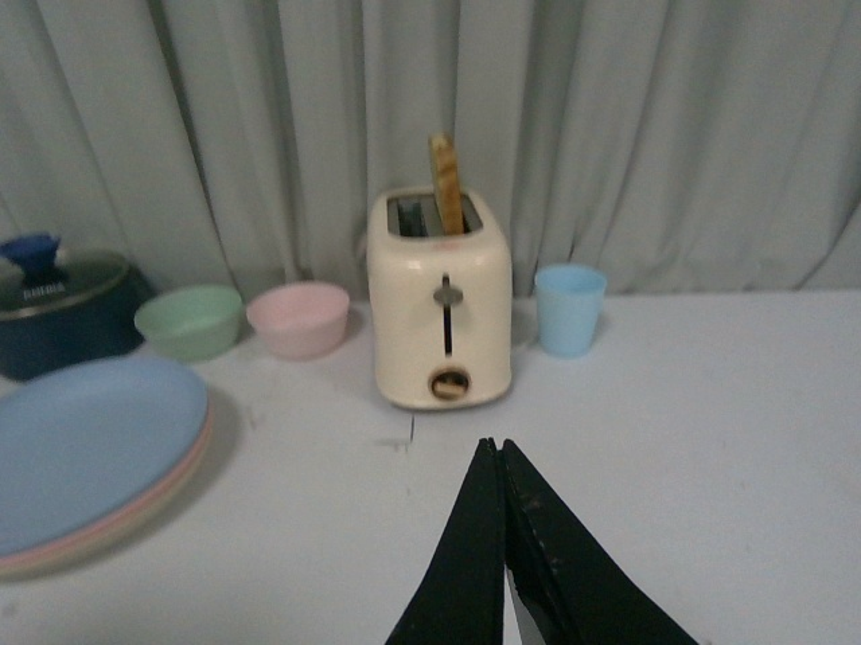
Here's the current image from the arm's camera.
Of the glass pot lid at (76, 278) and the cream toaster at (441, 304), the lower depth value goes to the cream toaster.
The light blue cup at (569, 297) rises 0.08 meters from the tabletop.
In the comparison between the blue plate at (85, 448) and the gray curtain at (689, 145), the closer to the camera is the blue plate.
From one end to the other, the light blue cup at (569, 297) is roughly 0.11 meters.
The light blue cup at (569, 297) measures 0.07 meters across.
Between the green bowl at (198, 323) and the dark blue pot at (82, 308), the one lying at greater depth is the green bowl.
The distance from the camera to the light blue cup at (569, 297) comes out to 0.56 meters.
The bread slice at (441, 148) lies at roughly 0.49 meters from the camera.
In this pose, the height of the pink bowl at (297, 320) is 0.04 meters.
